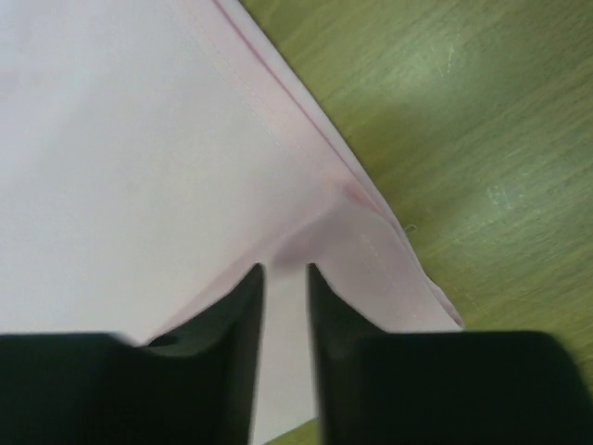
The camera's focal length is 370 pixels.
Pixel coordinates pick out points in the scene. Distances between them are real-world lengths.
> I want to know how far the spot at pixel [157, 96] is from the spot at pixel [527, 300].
About 19.7 centimeters.
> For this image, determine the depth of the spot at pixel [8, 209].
About 20.8 centimeters.
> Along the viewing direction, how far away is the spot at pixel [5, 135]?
About 19.6 centimeters.
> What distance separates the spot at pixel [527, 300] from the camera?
About 16.4 centimeters.
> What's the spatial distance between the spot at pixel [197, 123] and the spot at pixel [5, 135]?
About 11.4 centimeters.
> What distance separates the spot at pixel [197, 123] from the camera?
About 17.3 centimeters.
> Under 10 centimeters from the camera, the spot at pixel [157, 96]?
No.
